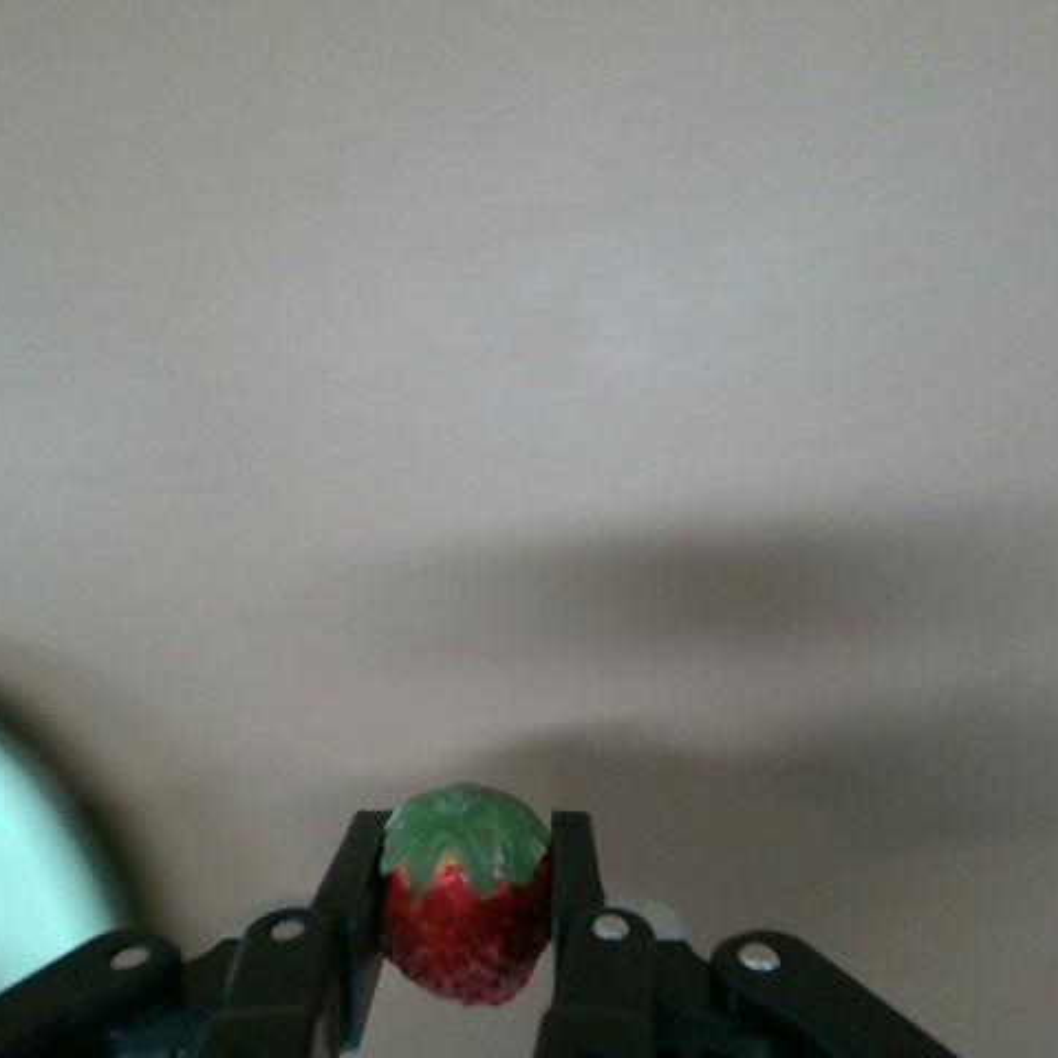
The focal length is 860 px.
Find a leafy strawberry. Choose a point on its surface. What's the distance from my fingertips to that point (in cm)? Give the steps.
Where the fingertips would meet: pixel (469, 861), depth ≈ 16.4 cm
Leafy strawberry: pixel (466, 926), depth ≈ 13.2 cm
Forward = object depth - fingertip depth = 13.2 - 16.4 = -3.2 cm
Right of the fingertips ≈ 0.2 cm
Down from the fingertips ≈ -0.2 cm
Total distance = √(forward² + right² + down²) = √((-3.2)² + 0.2² + (-0.2)²) = 3.2 cm
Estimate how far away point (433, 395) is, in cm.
21.4
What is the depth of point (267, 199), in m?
0.216
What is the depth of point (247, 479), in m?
0.225
